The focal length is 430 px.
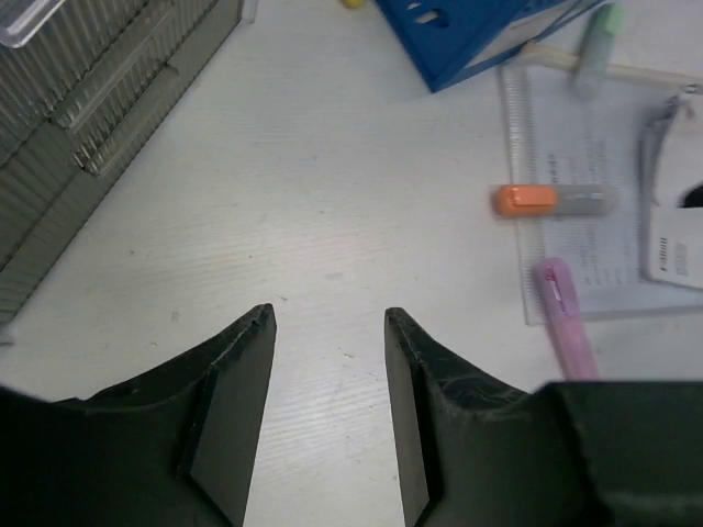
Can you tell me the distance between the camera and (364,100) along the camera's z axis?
0.317 metres

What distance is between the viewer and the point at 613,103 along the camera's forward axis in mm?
398

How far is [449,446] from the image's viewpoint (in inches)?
2.38

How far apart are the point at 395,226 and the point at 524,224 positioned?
0.114 meters

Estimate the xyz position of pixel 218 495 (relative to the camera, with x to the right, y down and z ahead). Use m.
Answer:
(-0.026, 0.047, 0.088)

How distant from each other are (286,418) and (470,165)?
23.3cm

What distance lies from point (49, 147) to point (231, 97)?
0.448ft

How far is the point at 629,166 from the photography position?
1.288 ft

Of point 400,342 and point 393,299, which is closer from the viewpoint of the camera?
point 400,342

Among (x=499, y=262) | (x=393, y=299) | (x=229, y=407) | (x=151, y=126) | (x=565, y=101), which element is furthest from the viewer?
(x=565, y=101)

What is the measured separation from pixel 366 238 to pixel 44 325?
199mm

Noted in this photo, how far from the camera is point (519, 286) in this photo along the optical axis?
1.107ft

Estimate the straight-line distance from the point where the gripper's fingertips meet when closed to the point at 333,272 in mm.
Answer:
142

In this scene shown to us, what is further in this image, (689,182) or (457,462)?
(689,182)

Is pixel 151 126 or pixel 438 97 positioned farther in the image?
pixel 438 97

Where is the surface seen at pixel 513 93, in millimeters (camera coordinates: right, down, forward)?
(143, -146, 360)

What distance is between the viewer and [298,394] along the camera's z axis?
0.272 m

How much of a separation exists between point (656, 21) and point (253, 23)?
0.420m

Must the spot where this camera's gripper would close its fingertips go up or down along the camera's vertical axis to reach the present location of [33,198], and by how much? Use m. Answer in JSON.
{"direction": "up", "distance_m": 0.047}

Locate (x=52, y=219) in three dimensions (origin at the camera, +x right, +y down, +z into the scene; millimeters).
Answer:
(-142, -24, 208)

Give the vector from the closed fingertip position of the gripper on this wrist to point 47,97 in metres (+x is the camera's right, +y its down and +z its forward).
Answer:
(-0.101, -0.078, 0.003)

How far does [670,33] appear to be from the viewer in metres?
0.446

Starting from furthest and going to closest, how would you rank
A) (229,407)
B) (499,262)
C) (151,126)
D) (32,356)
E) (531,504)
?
(499,262) > (151,126) > (32,356) > (229,407) > (531,504)

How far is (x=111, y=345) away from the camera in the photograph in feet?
0.794

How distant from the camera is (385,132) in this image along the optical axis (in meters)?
0.319

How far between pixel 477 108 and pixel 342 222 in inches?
6.17

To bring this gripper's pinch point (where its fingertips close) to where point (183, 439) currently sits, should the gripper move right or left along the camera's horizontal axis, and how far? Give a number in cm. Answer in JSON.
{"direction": "left", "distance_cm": 2.1}
